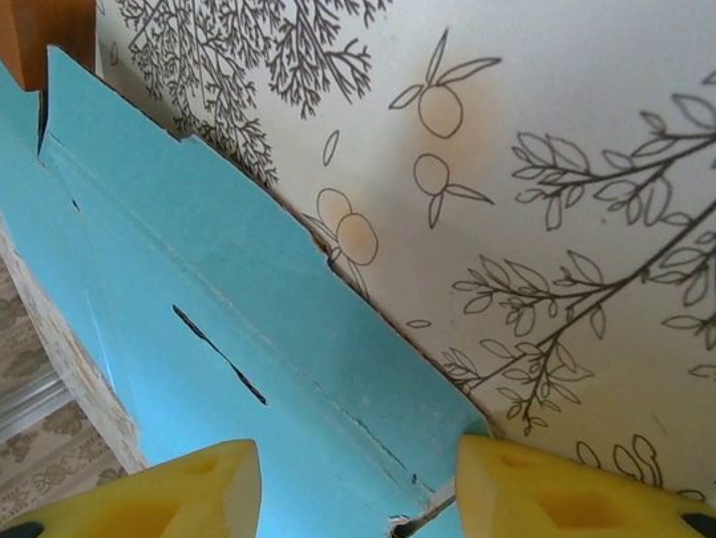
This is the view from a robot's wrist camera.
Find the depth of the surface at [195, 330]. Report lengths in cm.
13.9 cm
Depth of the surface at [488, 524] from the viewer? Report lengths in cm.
7.6 cm
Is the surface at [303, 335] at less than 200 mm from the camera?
yes
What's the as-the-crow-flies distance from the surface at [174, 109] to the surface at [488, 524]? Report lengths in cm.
10.1 cm
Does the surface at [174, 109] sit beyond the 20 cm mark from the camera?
no
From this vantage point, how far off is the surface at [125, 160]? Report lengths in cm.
11.3 cm
